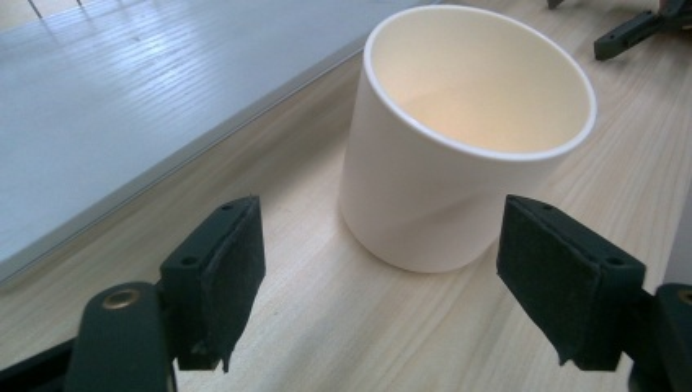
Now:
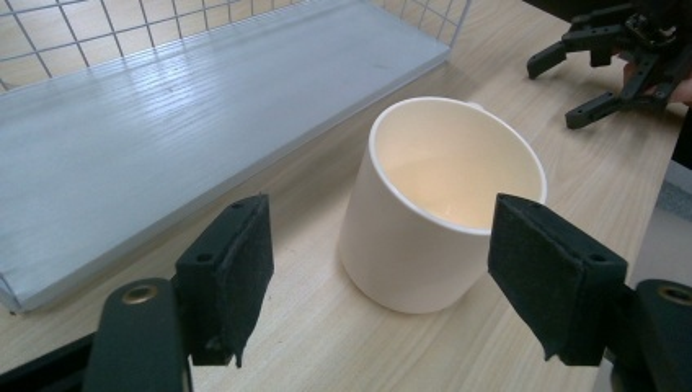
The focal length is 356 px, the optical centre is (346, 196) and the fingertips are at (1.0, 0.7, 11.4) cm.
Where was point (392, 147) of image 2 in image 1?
[398, 72]
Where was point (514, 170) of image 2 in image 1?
[552, 91]
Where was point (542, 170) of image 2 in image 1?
[592, 92]
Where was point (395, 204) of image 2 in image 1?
[411, 145]
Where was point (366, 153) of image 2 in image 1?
[362, 82]
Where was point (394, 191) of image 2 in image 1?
[411, 125]
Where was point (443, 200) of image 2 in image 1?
[468, 135]
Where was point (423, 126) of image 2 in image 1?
[437, 43]
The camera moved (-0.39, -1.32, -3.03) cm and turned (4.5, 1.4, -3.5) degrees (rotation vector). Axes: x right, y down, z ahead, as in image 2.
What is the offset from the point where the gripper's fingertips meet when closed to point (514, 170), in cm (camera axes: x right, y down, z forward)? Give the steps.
Same point in image 1: (552, 91)
Lens distortion: small
Without the rotation = (552, 91) rotated by (-4.5, -1.4, 3.5) degrees = (542, 134)
Parallax in y = 134 - 170 = -36 px
Pixels from centre = 134 - 196 = -62 px
Depth = (focal length · move down - pixels from centre · move ahead) / parallax = (356 · (-1.32) - (-62) · (-3.03)) / (-36) = (-469.92 - 187.86) / (-36) = -657.78 / (-36) = 18.3 cm
Right of the camera = (x - centre x) · depth / focal length = (514 - 346) · 18.3 / 356 = 8.6 cm
Down from the camera = (y - centre y) · depth / focal length = (170 - 196) · 18.3 / 356 = -1.3 cm
From the fingertips = (right, down, depth) - fingertips = (8.6, -1.3, 18.3) - (1.0, 0.7, 11.4) = (7.6, -2.0, 6.9) cm
Between the fingers? no
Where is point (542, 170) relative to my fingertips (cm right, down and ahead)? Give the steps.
Same point in image 1: (592, 92)
Lens distortion: small
Without the rotation = (592, 92) rotated by (-4.5, -1.4, 3.5) degrees = (580, 137)
Parallax in x = 580 - 542 = 38 px
Pixels from centre = 580 - 346 = 234 px
Depth = (focal length · move right - pixels from centre · move ahead) / parallax = (356 · (-0.39) - 234 · (-3.03)) / 38 = (-138.84 - (-709.02)) / 38 = 570.18 / 38 = 15.0 cm
Right of the camera = (x - centre x) · depth / focal length = (542 - 346) · 15.0 / 356 = 8.3 cm
Down from the camera = (y - centre y) · depth / focal length = (170 - 196) · 15.0 / 356 = -1.1 cm
From the fingertips = (right, down, depth) - fingertips = (8.3, -1.1, 15.0) - (1.0, 0.7, 11.4) = (7.3, -1.8, 3.6) cm
Between the fingers? no
